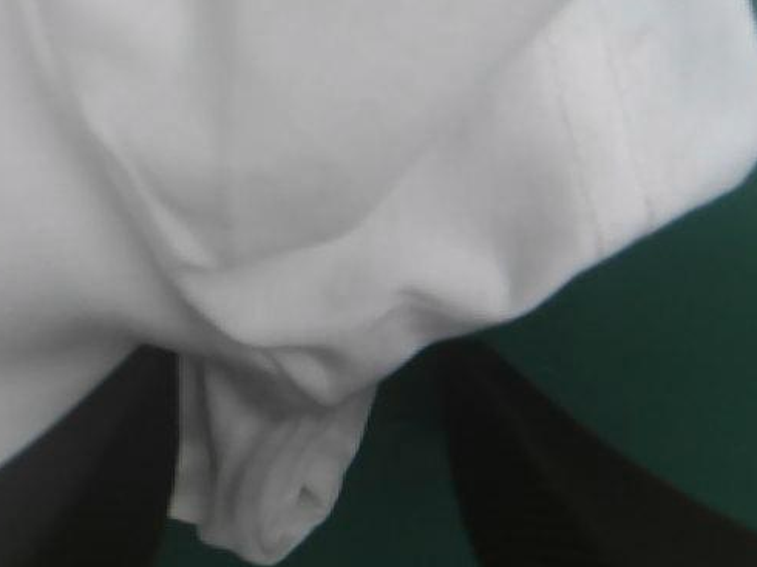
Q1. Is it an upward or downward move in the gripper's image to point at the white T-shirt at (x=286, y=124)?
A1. up

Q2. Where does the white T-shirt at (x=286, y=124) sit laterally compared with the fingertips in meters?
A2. left 0.003 meters

